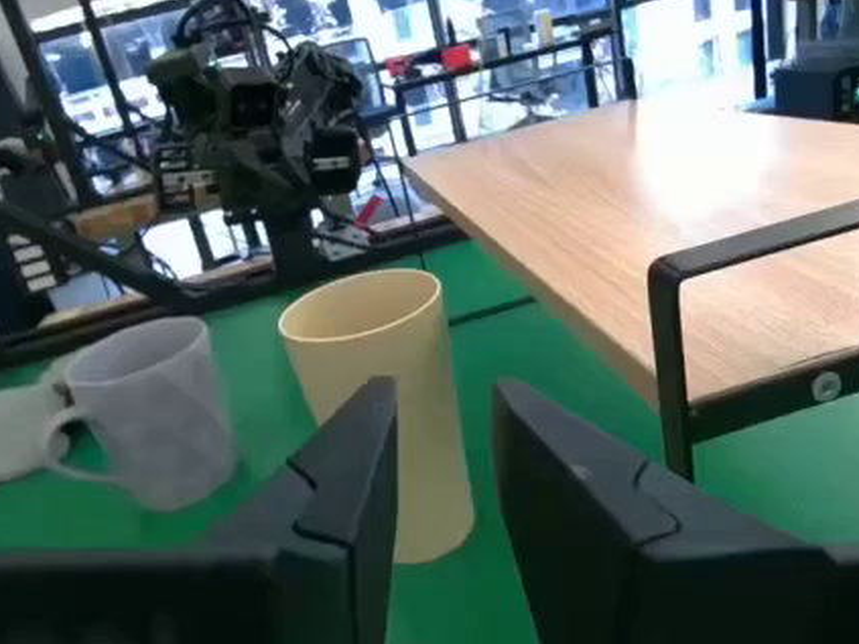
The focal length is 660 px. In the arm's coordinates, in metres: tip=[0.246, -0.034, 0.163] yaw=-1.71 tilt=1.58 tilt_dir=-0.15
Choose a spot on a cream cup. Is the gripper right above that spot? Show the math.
Cream cup: at (429, 437)
Going straight down, the gripper lands: below the image
Gap right in the image ~ -0.020 m
Gap up in the image ~ 0.160 m
Image right, in the arm's axes = (cos(yaw), sin(yaw)) = (cos(-1.71), sin(-1.71)) = (-0.139, -0.990)
Image up, in the arm's axes = (-sin(yaw), cos(yaw)) = (0.990, -0.139)
Move = gap right * image right + gap up * image up = -0.020 * (-0.139, -0.990) + 0.160 * (0.990, -0.139) = (0.161, -0.002) m
Goal = tip + move = (0.246, -0.034) + (0.161, -0.002) = (0.407, -0.036) m
Length of the move = sqrt(0.161**2 + (-0.002)**2) = 0.161 m
Lined up (within 0.02 m)? 0.161 >= 0.02, so no
